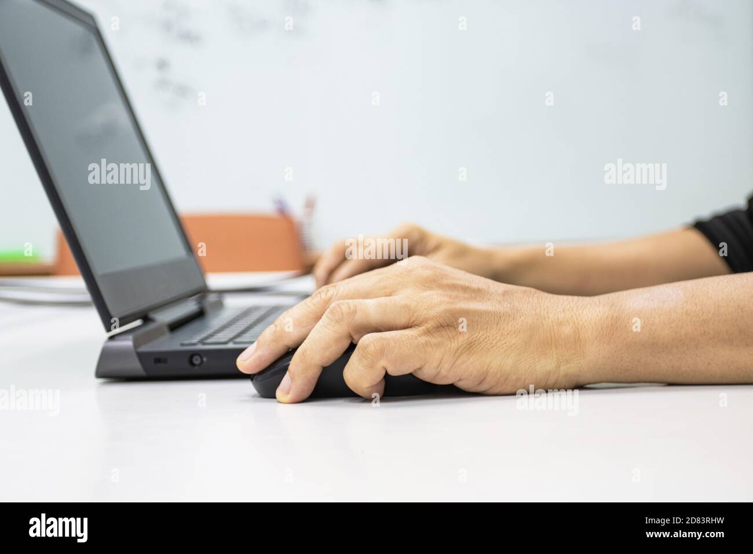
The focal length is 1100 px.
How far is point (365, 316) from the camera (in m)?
0.524
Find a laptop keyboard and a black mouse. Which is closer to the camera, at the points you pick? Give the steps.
Laptop keyboard: pixel (238, 327), depth: about 64.9 cm
Black mouse: pixel (336, 381), depth: about 53.6 cm
Depths: 53.6 < 64.9
Closer to the camera: black mouse
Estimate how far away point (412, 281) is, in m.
0.555
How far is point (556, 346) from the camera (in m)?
0.530
